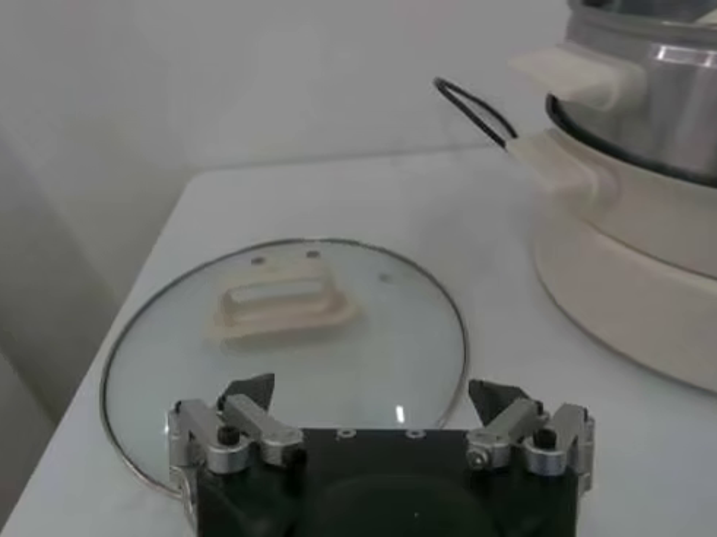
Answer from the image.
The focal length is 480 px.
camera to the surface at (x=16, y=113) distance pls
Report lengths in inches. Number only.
23.4
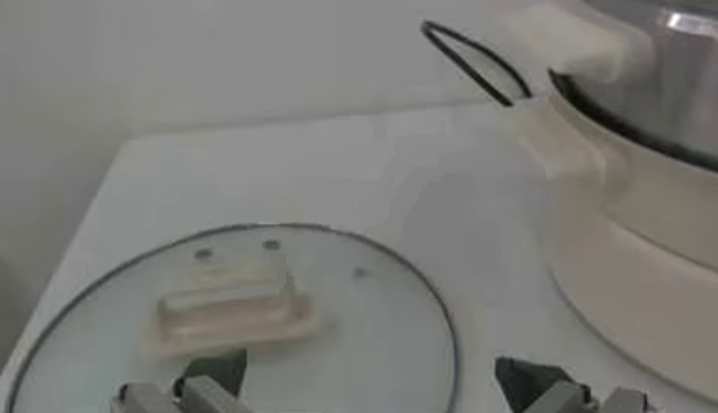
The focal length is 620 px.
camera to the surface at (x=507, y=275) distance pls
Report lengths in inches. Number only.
17.9
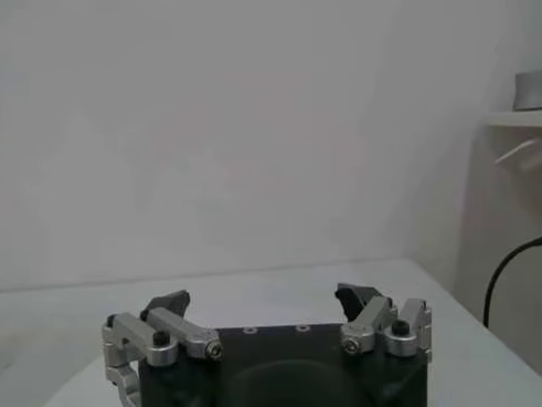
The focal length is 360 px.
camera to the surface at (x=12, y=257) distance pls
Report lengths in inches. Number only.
22.9
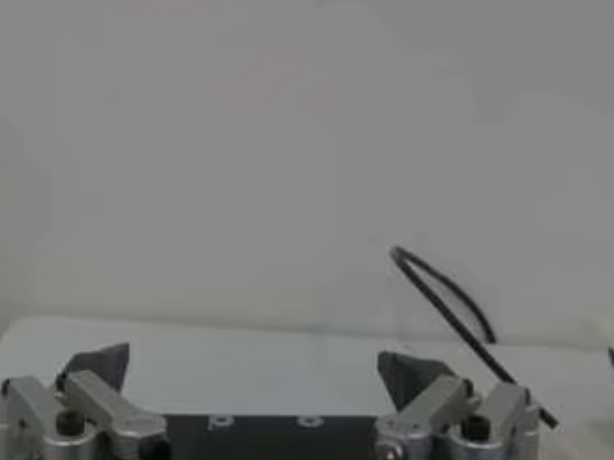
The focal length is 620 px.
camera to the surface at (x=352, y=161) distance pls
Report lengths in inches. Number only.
20.6
